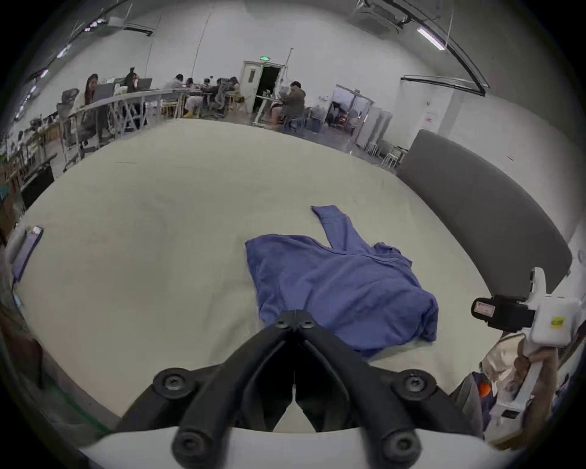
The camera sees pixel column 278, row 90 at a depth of 4.90 m.
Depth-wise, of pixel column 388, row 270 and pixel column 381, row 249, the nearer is pixel column 388, row 270.
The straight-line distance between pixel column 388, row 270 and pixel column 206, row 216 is 0.37 m.
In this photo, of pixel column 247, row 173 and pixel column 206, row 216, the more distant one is pixel column 247, row 173.
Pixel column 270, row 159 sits 0.63 m from the camera.
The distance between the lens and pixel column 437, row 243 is 0.56 m.
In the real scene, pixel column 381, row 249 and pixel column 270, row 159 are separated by 0.51 m, point to point.
